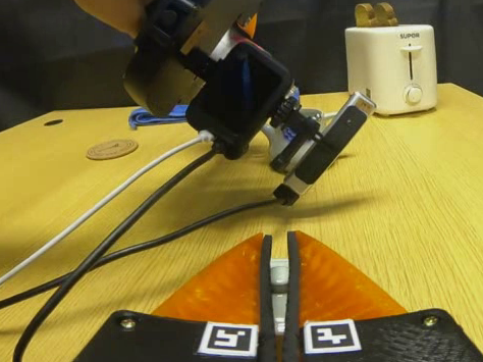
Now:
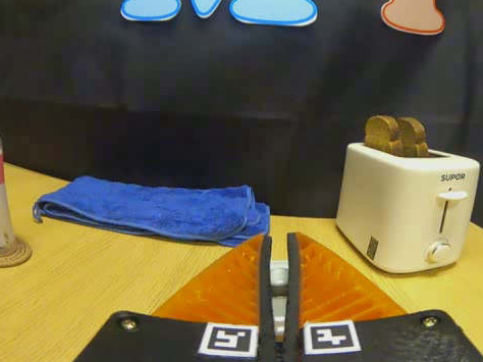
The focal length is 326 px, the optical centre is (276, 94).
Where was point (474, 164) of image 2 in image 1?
[429, 27]
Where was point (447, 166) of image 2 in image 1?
[406, 29]
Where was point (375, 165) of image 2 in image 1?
[358, 36]
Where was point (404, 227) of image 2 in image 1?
[383, 77]
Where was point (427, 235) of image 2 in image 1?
[401, 81]
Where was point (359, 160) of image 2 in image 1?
[350, 38]
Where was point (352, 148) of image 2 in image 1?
[347, 31]
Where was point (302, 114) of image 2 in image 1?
[310, 16]
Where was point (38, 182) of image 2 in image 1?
[111, 117]
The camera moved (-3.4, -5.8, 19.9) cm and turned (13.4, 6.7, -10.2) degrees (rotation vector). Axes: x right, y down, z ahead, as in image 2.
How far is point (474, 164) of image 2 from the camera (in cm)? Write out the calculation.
Match in image 1: (429, 27)
Lens distortion: too large to triangulate
Depth ≈ 32.1 cm
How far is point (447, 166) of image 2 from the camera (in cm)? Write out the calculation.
Match in image 1: (406, 29)
Lens distortion: too large to triangulate
Depth ≈ 31.3 cm
